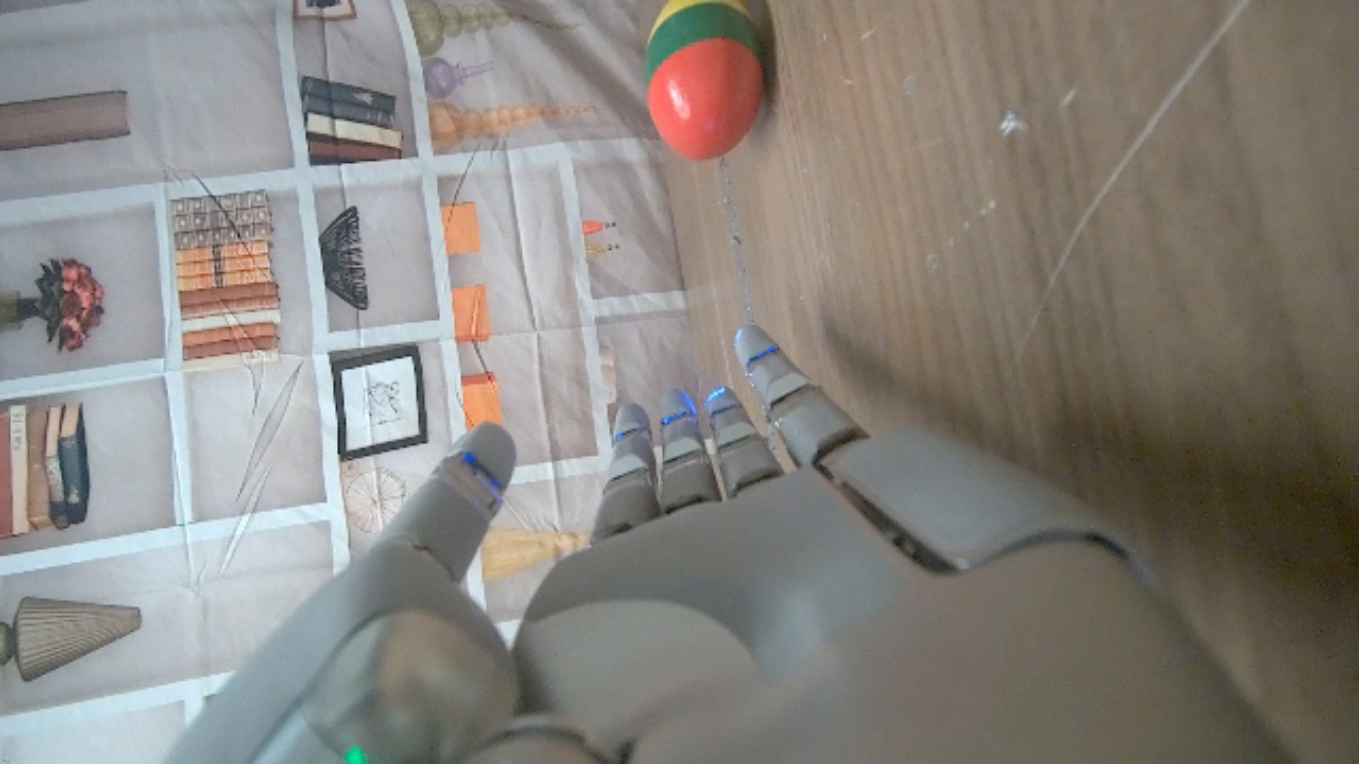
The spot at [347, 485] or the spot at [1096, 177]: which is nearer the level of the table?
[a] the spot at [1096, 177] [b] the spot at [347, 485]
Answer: a
